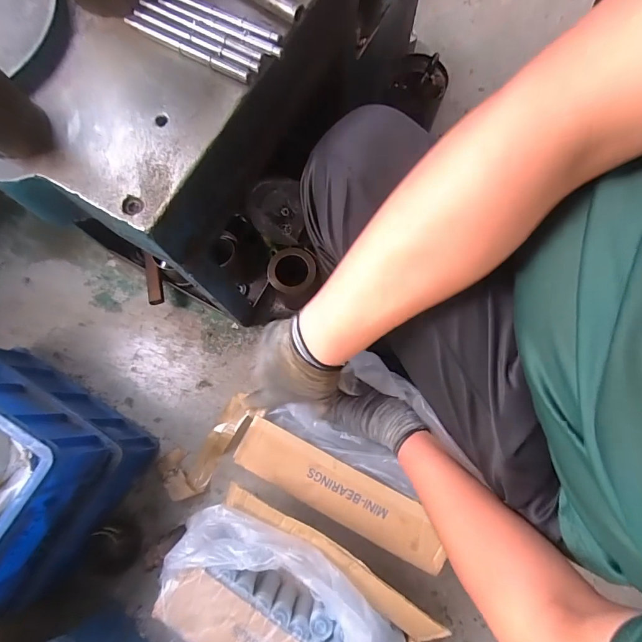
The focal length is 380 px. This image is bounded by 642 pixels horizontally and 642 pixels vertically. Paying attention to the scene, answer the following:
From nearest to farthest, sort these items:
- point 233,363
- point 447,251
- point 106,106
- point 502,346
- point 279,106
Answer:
point 447,251
point 502,346
point 106,106
point 279,106
point 233,363

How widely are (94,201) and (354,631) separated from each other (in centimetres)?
60.2

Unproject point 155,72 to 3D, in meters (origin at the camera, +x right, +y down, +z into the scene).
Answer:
(-0.184, -0.278, 0.424)

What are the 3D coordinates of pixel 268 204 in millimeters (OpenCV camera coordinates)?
(-114, -251, 821)

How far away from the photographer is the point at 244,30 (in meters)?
0.42

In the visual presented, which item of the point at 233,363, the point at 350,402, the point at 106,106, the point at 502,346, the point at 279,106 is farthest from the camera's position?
the point at 233,363

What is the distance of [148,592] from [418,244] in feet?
2.69

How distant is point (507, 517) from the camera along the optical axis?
383 mm

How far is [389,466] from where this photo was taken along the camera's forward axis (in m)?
0.61

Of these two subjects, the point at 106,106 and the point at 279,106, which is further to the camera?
the point at 279,106

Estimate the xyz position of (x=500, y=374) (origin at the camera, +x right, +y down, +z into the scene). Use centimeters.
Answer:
(16.1, 4.8, 34.1)

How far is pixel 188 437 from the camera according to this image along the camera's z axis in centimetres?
75.8

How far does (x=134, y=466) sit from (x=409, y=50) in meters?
1.09

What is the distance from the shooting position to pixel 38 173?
0.40 m

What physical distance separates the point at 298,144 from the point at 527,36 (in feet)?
2.73

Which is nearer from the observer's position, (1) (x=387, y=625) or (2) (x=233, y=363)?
(1) (x=387, y=625)

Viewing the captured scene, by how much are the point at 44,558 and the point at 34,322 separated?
0.48 metres

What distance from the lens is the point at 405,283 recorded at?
0.30m

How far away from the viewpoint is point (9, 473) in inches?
23.42

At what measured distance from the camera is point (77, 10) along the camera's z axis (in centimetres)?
44.5

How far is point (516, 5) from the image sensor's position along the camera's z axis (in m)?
1.01

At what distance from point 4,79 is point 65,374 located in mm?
602

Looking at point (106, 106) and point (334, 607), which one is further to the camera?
point (334, 607)
